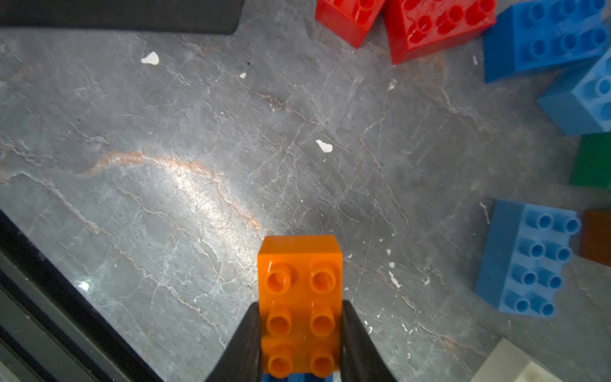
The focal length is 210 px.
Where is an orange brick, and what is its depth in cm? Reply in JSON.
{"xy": [298, 261], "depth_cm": 8.0}
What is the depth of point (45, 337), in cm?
14.7
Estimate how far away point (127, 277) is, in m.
0.145
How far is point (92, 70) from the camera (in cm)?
12.9
